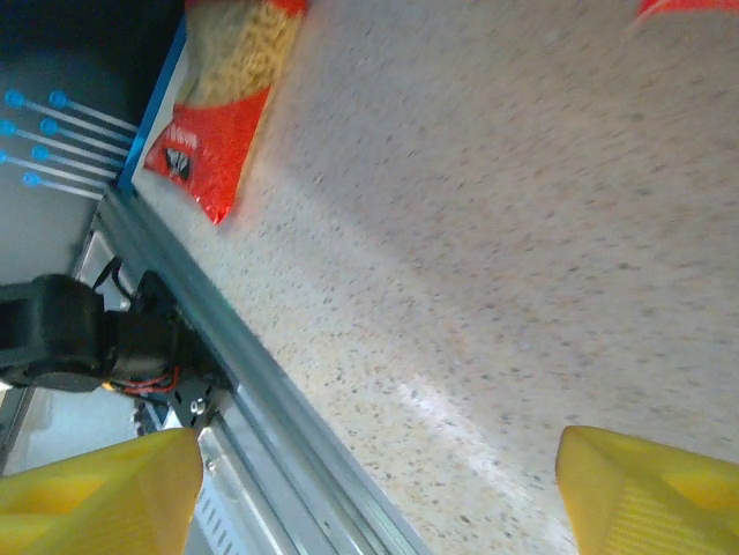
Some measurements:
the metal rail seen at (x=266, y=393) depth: 36.4 centimeters
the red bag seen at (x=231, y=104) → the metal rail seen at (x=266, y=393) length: 24.6 centimeters
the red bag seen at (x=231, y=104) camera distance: 38.6 centimeters
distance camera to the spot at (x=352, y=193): 33.4 centimeters
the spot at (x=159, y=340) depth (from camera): 41.8 centimeters
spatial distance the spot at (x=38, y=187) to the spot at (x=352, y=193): 49.7 centimeters
